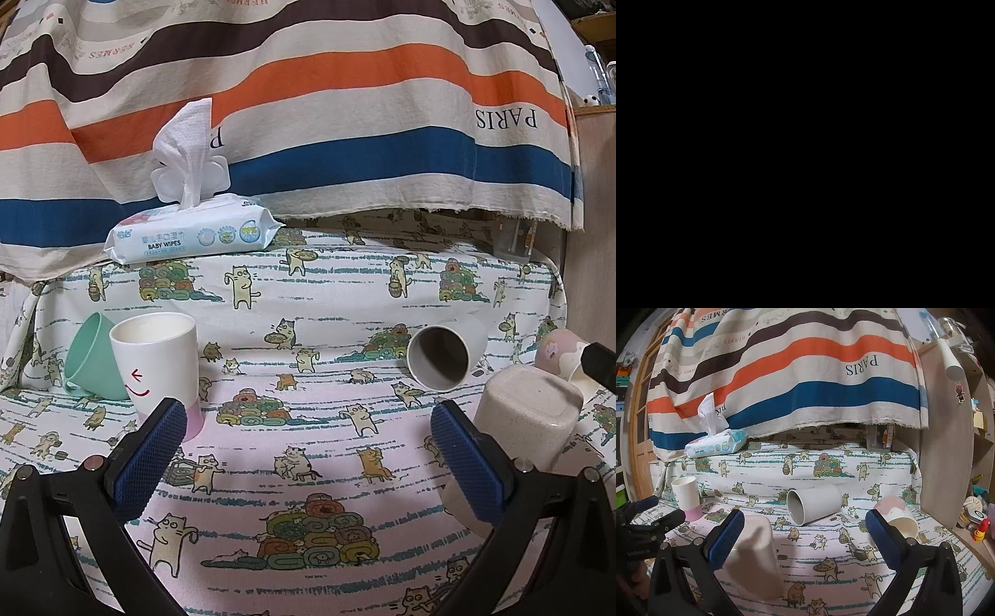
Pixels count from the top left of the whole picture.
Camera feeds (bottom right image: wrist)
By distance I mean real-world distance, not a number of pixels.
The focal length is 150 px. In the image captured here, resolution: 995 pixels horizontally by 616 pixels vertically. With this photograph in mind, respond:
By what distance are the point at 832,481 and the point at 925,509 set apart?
0.310 m

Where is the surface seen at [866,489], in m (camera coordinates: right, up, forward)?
(0.175, -0.063, 0.391)

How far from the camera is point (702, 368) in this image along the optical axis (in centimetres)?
32.1

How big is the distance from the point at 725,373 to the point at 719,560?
0.558 meters

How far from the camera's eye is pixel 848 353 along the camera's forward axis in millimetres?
314

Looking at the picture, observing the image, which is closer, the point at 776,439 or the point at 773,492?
the point at 773,492

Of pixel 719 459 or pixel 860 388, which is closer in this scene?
pixel 860 388

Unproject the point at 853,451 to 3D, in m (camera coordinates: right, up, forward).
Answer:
(0.129, 0.045, 0.377)

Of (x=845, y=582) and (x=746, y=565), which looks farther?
(x=845, y=582)

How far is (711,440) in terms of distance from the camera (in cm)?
36.5

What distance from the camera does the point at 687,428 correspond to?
40.2cm

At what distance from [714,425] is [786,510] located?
1.132 ft

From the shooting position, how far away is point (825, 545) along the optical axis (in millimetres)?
242

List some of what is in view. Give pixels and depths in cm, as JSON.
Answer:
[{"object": "pink-and-white cup", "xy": [898, 516], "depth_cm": 18.5}]

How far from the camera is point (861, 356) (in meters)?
0.287

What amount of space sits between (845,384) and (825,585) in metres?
0.448

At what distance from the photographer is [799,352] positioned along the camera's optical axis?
0.287m

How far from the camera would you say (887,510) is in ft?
0.706
